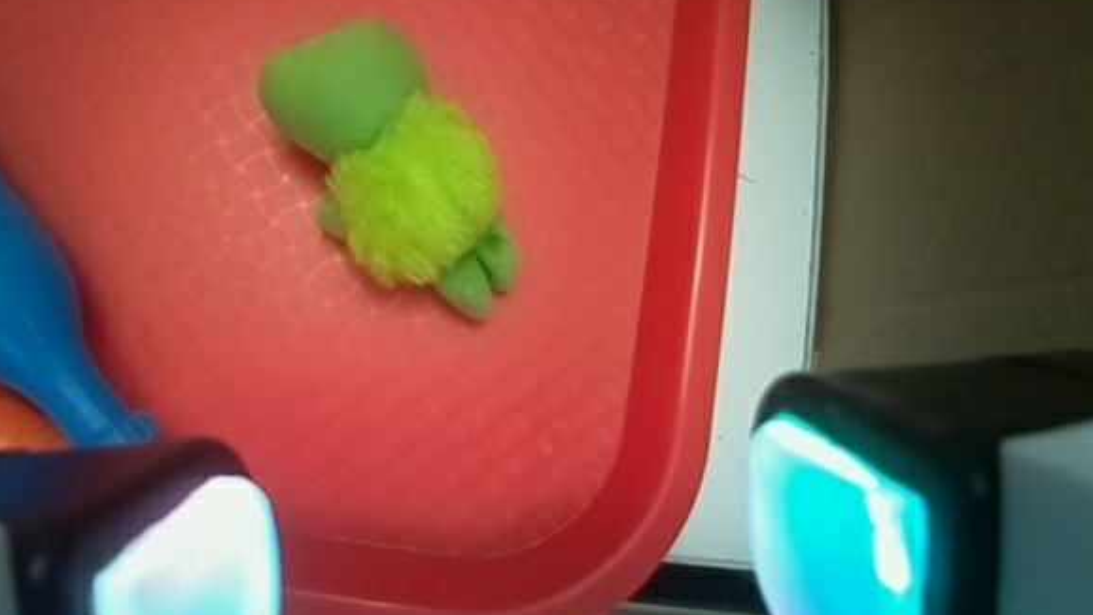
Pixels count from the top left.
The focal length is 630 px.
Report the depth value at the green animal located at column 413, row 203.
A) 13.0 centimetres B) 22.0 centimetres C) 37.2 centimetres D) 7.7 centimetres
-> A) 13.0 centimetres
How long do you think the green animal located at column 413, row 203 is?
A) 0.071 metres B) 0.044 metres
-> A) 0.071 metres
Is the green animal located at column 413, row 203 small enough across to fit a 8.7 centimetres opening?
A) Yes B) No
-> A) Yes
